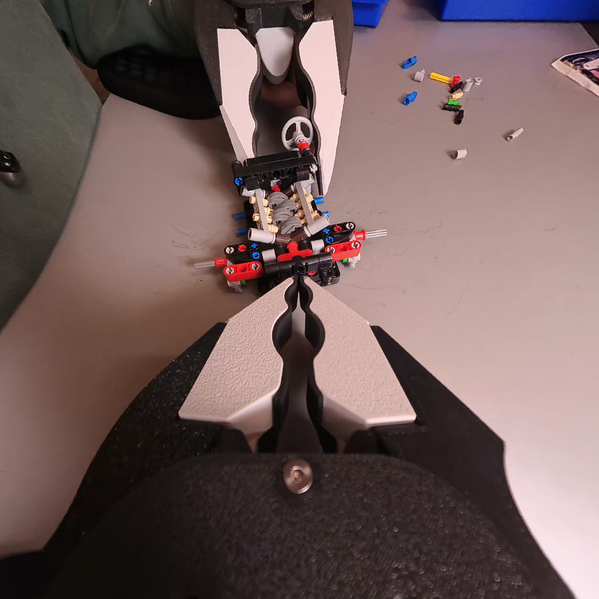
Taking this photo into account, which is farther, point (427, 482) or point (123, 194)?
point (123, 194)

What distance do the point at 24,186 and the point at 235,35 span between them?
193 mm

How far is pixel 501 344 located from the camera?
15.6 cm

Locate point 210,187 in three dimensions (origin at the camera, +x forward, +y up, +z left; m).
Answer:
(0.222, 0.099, 0.078)

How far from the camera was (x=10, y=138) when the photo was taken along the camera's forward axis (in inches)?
7.41

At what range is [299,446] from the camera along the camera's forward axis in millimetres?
138

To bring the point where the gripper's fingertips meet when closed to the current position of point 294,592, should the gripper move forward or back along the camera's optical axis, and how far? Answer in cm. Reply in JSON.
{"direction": "back", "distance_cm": 11.6}

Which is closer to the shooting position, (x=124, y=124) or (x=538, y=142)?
(x=538, y=142)

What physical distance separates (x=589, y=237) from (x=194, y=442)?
0.924 feet

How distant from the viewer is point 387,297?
0.566 ft

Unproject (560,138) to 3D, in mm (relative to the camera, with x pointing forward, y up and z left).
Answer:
(230, 147, -239)

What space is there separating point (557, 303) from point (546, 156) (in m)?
0.15

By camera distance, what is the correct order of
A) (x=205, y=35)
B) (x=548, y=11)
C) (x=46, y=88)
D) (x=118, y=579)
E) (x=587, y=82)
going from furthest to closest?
(x=548, y=11), (x=587, y=82), (x=46, y=88), (x=205, y=35), (x=118, y=579)

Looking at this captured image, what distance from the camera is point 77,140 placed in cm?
23.7

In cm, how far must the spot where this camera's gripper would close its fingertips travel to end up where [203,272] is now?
7.9

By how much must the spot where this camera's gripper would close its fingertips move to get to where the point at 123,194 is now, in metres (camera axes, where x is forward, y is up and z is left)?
(0.069, 0.079, 0.156)

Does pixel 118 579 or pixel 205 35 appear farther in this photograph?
pixel 205 35

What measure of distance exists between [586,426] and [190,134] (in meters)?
0.37

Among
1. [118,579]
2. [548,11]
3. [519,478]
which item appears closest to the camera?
[118,579]

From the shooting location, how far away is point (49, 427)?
0.481ft

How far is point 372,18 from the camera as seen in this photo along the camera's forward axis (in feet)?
1.04

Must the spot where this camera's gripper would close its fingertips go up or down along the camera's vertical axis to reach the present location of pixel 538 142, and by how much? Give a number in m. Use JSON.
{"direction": "up", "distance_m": 0.128}

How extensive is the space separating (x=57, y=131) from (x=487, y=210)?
371 mm

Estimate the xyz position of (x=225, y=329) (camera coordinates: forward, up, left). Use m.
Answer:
(0.093, -0.011, 0.027)

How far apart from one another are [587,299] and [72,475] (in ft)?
1.08

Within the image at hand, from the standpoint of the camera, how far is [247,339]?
0.09 m

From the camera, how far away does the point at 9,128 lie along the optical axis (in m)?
0.19
